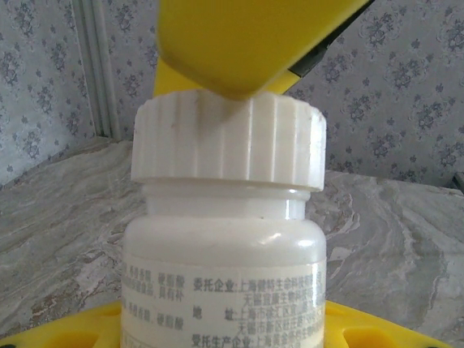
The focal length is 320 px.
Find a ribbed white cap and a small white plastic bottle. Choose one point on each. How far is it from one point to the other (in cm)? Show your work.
Ribbed white cap: pixel (194, 134), depth ≈ 5.3 cm
Small white plastic bottle: pixel (224, 259), depth ≈ 5.0 cm
Offset in the image plane ≈ 2.1 cm
Depth offset = 5.3 - 5.0 = 0.3 cm
Straight-line distance = sqrt(offset in the image plane^2 + depth offset^2) = sqrt(2.1^2 + 0.3^2) = 2.1 cm
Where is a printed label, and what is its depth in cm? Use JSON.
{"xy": [204, 328], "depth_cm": 5.0}
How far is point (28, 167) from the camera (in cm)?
56.4
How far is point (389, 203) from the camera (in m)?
0.491
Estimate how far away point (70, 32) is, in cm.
60.9
